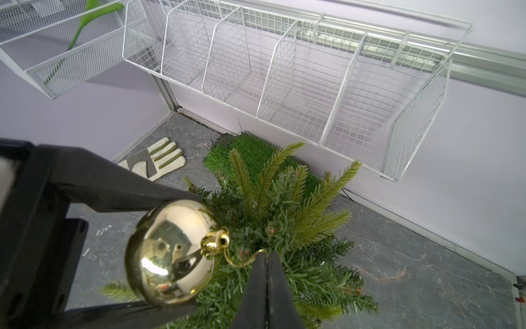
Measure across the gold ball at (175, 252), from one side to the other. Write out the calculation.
True span ≈ 3.8 cm
Opposite edges: (126, 252), (202, 253)
Apparent span = √((202 − 126)² + (253 − 252)²) = 76 px
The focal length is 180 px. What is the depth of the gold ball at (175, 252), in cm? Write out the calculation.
Depth = focal length × true span ÷ apparent span = 180 × 3.8 ÷ 76 = 9.0 cm
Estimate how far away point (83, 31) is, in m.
0.429
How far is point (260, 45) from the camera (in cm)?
38.4
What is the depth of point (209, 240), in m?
0.102
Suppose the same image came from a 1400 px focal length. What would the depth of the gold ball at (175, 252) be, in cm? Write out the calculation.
Depth = focal length × true span ÷ apparent span = 1400 × 3.8 ÷ 76 = 70.0 cm
